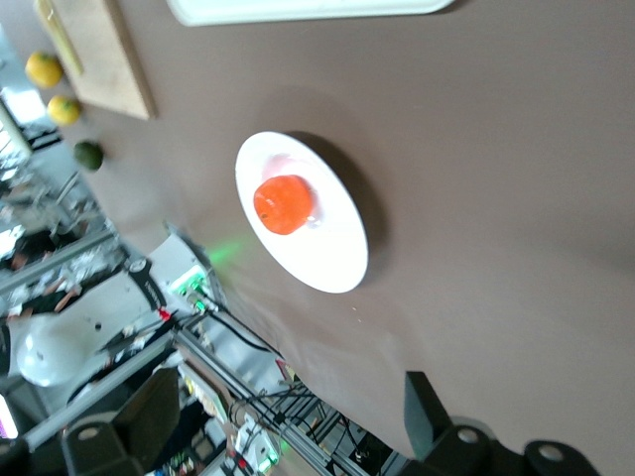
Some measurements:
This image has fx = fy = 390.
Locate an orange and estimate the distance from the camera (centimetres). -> (285, 203), 43.1 cm
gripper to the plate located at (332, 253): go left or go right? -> Right
